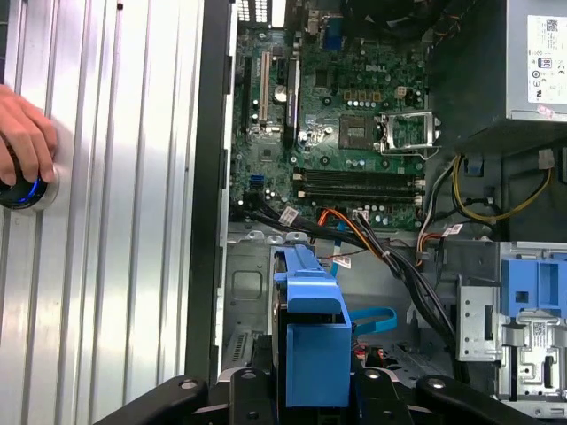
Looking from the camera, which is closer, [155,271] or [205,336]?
[205,336]

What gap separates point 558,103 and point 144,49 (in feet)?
1.50

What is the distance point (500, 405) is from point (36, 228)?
497 millimetres

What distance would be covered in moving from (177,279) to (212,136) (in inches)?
9.05

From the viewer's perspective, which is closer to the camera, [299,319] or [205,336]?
[299,319]

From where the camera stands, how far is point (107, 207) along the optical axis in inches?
17.26

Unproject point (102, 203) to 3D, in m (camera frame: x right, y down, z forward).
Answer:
(-0.225, -0.017, 0.438)

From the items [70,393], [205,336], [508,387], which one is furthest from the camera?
[70,393]

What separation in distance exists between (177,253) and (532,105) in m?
0.40

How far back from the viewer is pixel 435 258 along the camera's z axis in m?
0.40

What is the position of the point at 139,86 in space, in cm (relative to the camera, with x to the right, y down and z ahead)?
(-18.2, -16.7, 44.8)

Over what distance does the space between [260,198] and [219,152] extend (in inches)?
4.19

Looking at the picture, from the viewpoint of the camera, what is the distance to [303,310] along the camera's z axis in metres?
0.11

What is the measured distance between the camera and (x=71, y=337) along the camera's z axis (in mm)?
427

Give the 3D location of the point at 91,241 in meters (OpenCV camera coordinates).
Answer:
(-0.236, 0.031, 0.435)

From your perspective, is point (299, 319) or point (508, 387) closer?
point (299, 319)

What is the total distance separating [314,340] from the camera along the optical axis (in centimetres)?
11.0

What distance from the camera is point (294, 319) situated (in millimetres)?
116

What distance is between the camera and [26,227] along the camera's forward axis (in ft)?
1.41

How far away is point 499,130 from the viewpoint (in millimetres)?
328

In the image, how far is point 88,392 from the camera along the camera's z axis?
0.42m

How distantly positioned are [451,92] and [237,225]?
0.29 meters

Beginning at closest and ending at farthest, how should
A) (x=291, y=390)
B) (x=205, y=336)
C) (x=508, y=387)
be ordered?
(x=291, y=390)
(x=205, y=336)
(x=508, y=387)
